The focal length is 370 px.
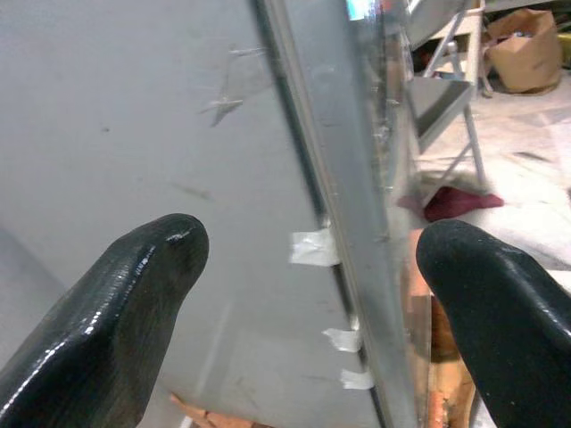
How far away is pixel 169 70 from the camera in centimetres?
22.9

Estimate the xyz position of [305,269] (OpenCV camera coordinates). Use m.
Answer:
(0.015, 0.051, 0.319)

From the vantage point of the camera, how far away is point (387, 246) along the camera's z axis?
279mm

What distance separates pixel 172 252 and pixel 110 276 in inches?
0.64

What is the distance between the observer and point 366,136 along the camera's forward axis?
0.215 metres

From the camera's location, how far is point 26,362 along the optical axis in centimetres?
5.4

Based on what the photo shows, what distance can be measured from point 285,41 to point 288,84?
0.023 metres

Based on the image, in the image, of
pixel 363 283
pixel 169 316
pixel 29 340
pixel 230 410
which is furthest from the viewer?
pixel 230 410

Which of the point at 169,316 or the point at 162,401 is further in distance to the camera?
the point at 162,401

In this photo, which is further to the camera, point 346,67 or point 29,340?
point 346,67

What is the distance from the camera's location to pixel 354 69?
0.629 ft

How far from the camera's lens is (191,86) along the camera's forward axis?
9.05 inches

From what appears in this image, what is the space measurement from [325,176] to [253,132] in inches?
2.18

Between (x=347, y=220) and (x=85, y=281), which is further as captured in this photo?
(x=347, y=220)

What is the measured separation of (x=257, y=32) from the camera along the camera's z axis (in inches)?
7.51

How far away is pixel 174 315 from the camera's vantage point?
0.088 m

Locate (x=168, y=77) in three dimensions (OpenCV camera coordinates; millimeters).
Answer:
(-77, -87, 232)

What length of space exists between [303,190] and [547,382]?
0.668 ft

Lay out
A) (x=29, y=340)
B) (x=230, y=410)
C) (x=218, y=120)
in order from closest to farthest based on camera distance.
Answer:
(x=29, y=340) < (x=218, y=120) < (x=230, y=410)

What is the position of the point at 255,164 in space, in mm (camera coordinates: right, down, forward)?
(-23, -33, 255)

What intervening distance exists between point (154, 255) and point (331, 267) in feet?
0.807

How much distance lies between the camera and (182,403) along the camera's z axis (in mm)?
810

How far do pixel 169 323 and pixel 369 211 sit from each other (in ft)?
0.620
